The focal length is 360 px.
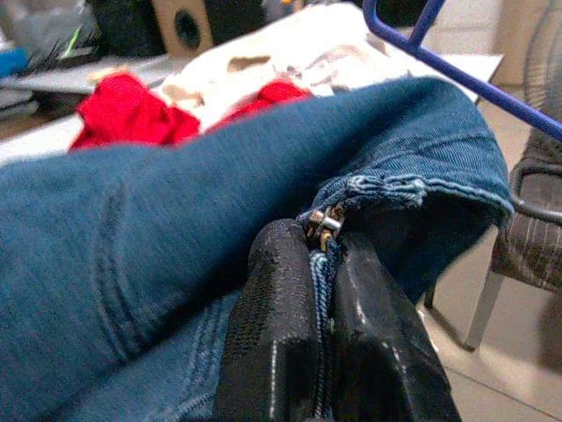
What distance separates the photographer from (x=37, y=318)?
87 millimetres

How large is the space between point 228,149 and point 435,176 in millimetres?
55

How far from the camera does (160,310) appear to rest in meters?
0.087

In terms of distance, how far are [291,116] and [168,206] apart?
1.75 inches

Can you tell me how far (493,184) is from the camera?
3.39 inches

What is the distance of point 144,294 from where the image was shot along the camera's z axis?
8.7 centimetres

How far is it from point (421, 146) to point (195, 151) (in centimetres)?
6.3

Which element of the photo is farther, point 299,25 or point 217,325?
point 299,25

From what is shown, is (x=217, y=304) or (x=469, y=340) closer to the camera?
(x=217, y=304)

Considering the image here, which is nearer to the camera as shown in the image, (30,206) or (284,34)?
(30,206)

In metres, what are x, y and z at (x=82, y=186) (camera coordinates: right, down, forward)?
(-0.066, -0.007, 0.116)

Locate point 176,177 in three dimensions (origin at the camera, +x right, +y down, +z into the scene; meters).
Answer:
(-0.030, -0.009, 0.098)

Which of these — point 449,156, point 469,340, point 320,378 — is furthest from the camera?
point 469,340

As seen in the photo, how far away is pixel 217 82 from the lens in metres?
0.498

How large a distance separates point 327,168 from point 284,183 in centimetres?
1.4

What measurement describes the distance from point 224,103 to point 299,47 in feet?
0.410

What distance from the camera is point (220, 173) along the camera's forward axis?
0.096 meters

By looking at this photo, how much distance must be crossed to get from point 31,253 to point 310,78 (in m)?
0.385

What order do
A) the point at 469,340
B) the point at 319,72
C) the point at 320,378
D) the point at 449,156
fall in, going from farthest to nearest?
1. the point at 469,340
2. the point at 319,72
3. the point at 449,156
4. the point at 320,378

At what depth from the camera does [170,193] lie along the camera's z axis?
0.095 m

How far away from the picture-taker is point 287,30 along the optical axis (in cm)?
47.6

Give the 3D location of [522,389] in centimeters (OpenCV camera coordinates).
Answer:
(59.3, 44.9, 87.7)

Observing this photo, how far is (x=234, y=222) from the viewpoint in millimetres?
93
